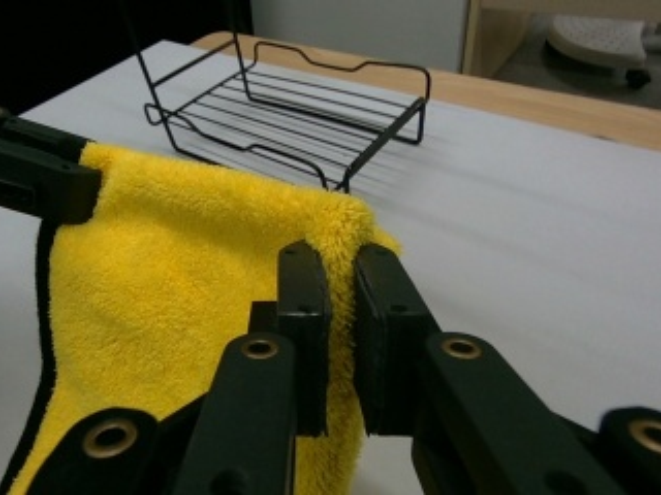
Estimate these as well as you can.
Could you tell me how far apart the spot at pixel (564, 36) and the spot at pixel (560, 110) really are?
1463 mm
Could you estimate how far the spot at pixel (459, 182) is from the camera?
346 mm
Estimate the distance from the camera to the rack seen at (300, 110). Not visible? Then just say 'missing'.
443 mm
